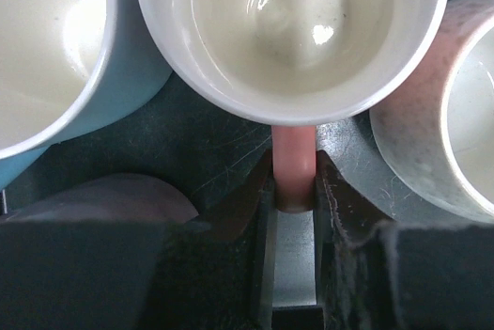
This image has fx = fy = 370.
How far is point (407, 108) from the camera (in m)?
0.13
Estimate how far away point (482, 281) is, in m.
0.03
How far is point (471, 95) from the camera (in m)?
0.20
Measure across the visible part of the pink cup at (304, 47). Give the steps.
Physical size ≈ 7.0 cm
Edge pixels: (159, 47), (427, 47)
Size in the image = 427 - 159 = 268 px
